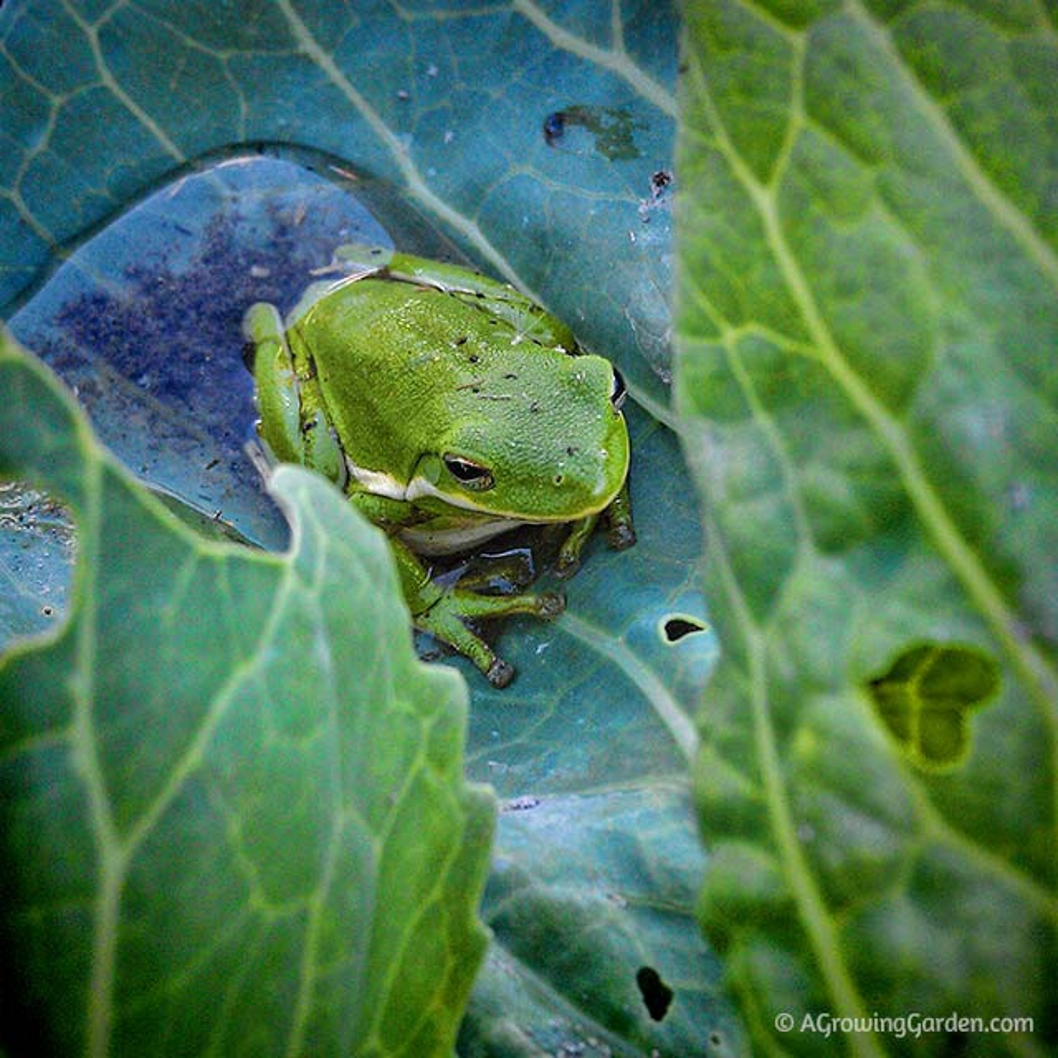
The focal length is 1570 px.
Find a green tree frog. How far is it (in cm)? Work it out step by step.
Position in the image: (445, 422)
Edges: (303, 296), (627, 544)
Size in pixels = sqrt((627 - 303)^2 + (544 - 296)^2) = 408 px
Real size ≈ 4.3 cm
Distance from the camera = focal length * real size / size in pixels = 1570 * 4.3 / 408 = 16.5 cm
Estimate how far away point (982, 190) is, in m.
0.10
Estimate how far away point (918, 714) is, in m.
0.10
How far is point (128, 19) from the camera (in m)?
0.16
